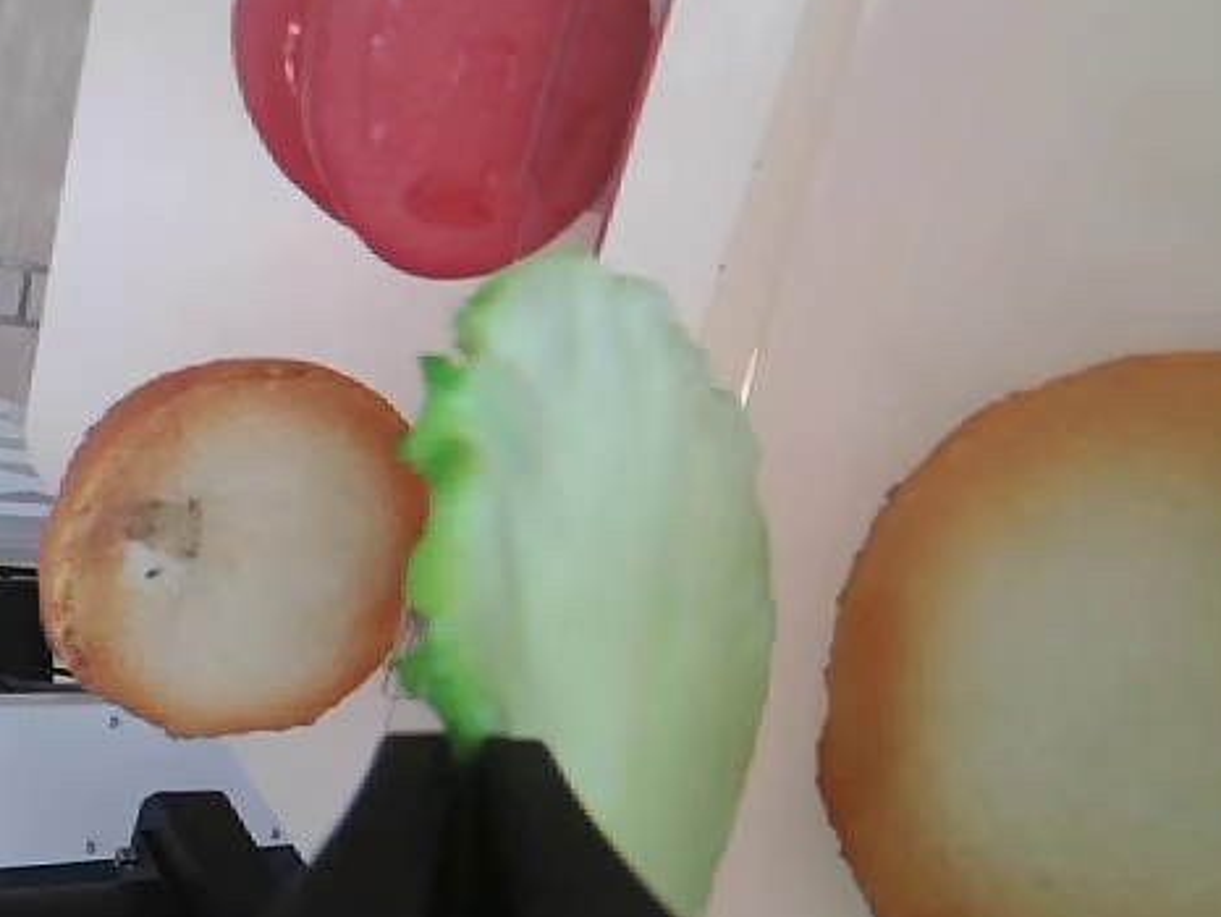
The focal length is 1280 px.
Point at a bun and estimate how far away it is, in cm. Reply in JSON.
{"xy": [234, 527], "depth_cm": 29.4}
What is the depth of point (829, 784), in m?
0.205
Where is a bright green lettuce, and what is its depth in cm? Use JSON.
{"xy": [590, 593], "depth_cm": 15.3}
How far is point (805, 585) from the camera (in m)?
0.230
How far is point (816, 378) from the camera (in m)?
0.230
